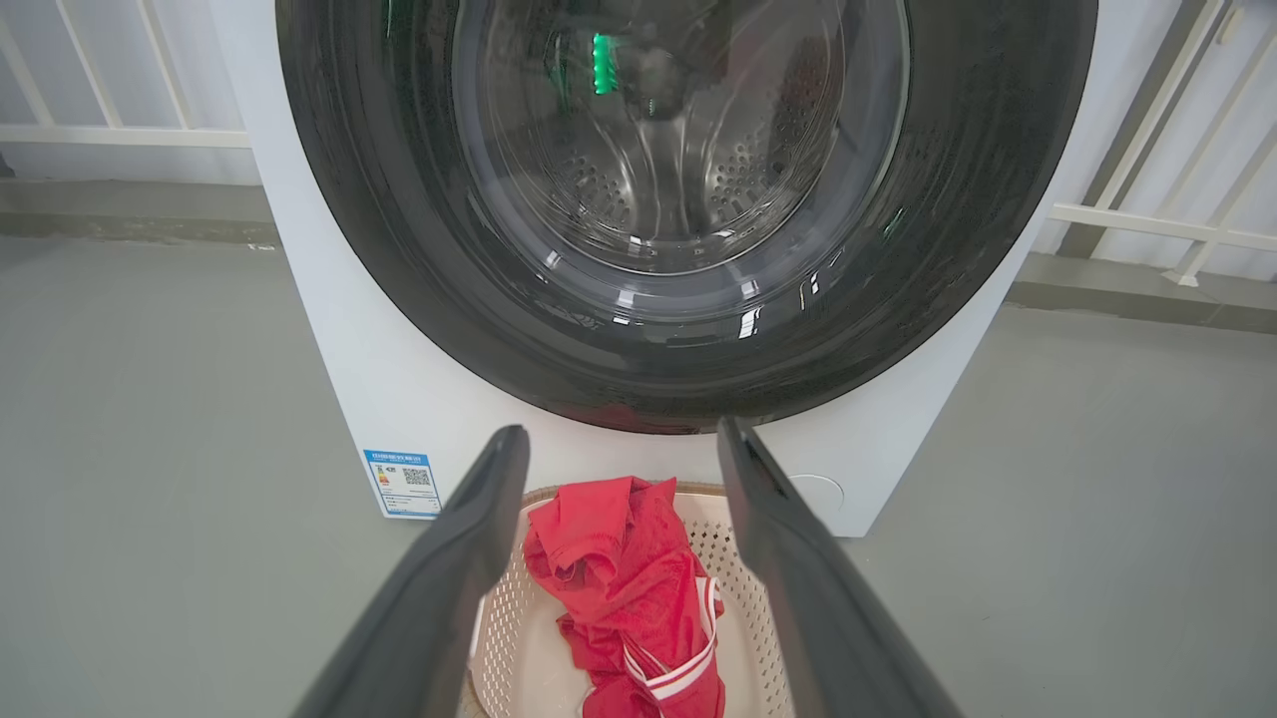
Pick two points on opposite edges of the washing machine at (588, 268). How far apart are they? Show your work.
Physical span ~ 55.5 cm
Edge pixels: (291, 268), (1018, 268)
Span in pixels = 1018 - 291 = 727 px
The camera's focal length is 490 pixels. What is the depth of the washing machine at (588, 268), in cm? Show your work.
Distance = focal length * physical span / span in pixels = 490 * 55.5 / 727 = 37.4 cm
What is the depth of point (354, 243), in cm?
32.0
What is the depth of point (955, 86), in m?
0.275
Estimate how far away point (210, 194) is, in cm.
103.1
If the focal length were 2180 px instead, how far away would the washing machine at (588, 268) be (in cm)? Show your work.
Distance = focal length * physical span / span in pixels = 2180 * 55.5 / 727 = 166.4 cm
